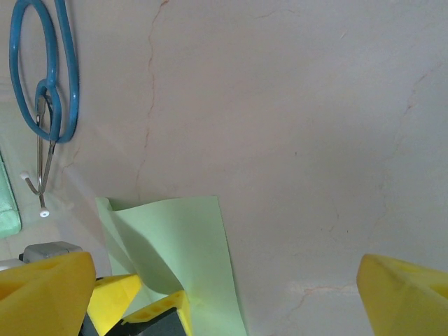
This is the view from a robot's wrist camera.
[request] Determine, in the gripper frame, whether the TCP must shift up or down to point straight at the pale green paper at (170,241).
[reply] In the gripper's frame, the vertical direction toward the pale green paper at (170,241) is down.
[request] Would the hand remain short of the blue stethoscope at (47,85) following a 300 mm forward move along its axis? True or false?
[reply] false
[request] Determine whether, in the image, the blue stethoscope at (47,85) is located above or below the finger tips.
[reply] The blue stethoscope at (47,85) appears above the finger tips in the image.
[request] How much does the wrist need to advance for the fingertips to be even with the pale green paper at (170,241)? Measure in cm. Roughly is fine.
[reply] About 12 cm.
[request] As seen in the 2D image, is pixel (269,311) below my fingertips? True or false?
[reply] True.
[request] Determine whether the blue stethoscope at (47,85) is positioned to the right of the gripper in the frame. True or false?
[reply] false
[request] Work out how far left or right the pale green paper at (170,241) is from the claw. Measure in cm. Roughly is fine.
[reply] 5 cm to the left to line up with the pale green paper at (170,241).
